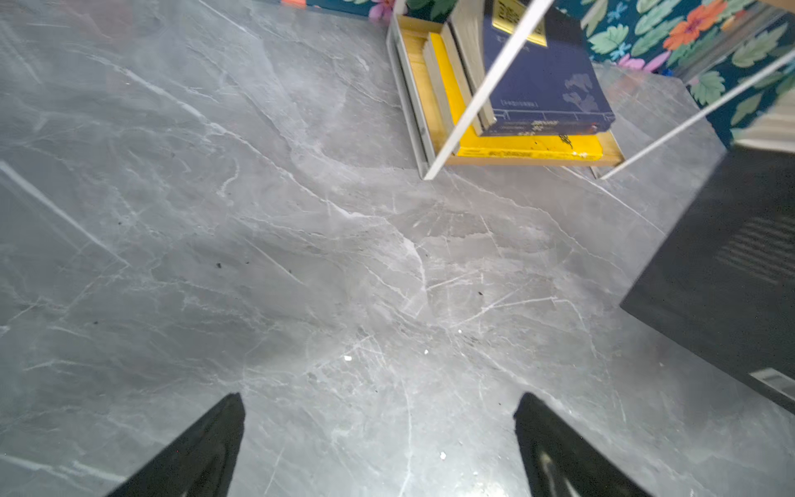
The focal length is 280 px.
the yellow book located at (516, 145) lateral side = right
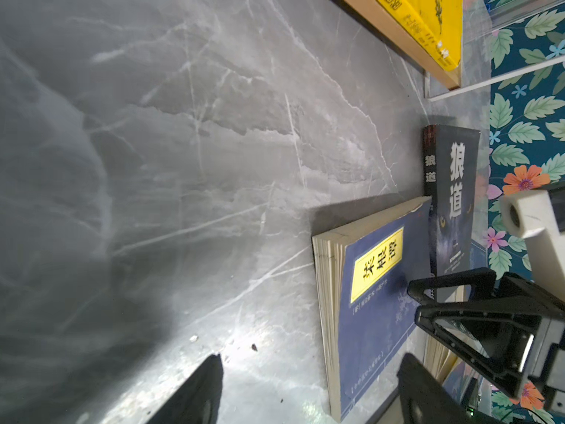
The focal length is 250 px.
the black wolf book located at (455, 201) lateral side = right
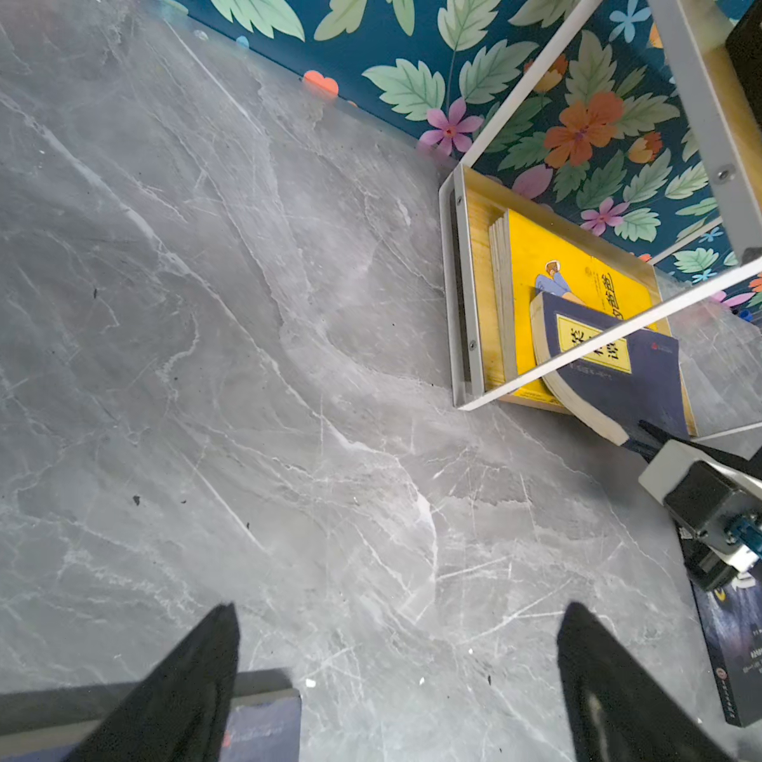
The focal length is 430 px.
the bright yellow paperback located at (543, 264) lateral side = right
